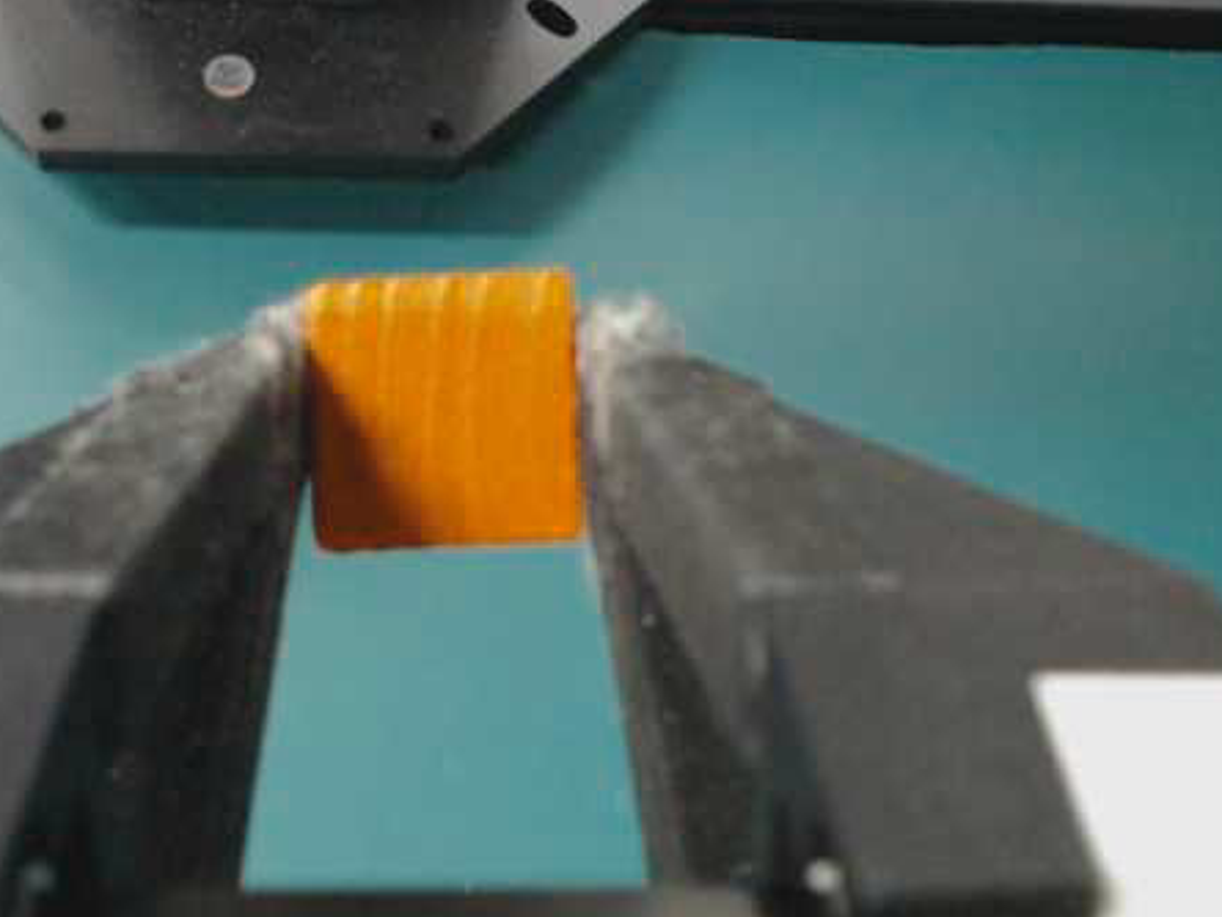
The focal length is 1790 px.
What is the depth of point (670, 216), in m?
0.38
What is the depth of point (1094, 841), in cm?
7.7
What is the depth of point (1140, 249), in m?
0.39
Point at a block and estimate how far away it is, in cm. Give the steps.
Position in the image: (444, 403)
Edge pixels: (438, 273), (449, 545)
Apparent span = sqrt((449 - 438)^2 + (545 - 273)^2) = 272 px
True span: about 2.2 cm
Depth = focal length * true span / apparent span = 1790 * 2.2 / 272 = 14.5 cm
